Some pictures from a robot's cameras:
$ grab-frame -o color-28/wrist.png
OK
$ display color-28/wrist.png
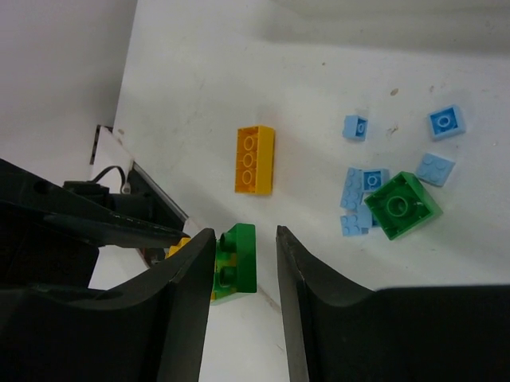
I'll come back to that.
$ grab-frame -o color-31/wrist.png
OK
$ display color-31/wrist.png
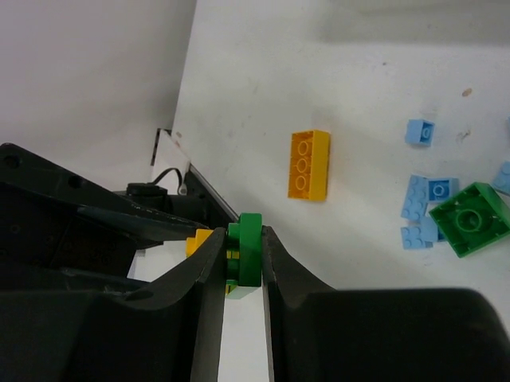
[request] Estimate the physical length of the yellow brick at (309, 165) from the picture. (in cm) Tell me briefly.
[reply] That's around 6.3 centimetres.
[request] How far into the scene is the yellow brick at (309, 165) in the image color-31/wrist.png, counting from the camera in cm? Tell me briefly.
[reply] About 28.2 centimetres.
